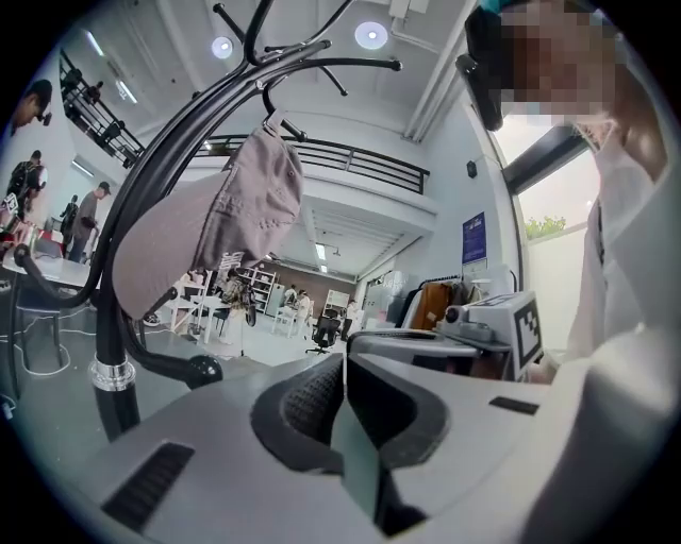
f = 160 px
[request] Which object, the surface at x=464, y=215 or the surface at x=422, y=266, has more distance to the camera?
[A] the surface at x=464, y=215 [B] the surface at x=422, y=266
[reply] B
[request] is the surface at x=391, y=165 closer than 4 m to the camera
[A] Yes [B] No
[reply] A
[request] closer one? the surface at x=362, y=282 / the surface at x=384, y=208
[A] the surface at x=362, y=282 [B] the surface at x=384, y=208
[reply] B
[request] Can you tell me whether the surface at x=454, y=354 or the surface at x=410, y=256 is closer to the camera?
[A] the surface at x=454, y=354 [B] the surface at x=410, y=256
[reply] A
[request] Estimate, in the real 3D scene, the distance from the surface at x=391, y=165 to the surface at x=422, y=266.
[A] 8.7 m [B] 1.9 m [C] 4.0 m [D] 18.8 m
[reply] B
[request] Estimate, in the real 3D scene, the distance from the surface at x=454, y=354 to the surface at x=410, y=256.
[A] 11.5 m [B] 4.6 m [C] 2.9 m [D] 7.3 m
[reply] C
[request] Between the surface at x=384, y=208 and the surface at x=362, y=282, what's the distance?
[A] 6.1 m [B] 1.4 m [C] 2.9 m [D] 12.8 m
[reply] C
